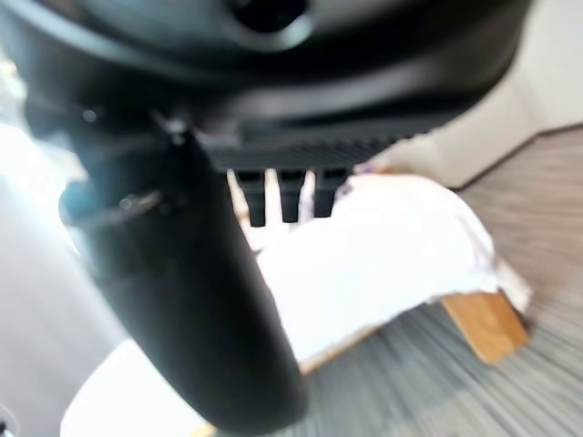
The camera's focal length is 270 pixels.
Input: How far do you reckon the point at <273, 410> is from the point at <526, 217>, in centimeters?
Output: I'd say 174.8 centimeters.
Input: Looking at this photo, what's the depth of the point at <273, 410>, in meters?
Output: It's about 0.105 meters away.
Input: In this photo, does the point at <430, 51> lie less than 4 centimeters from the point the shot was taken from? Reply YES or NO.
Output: NO
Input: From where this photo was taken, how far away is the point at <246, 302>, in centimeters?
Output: Around 8.6 centimeters.
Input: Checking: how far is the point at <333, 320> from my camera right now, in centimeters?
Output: It's roughly 74.2 centimeters from the lens.
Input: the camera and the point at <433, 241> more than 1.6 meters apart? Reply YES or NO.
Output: NO
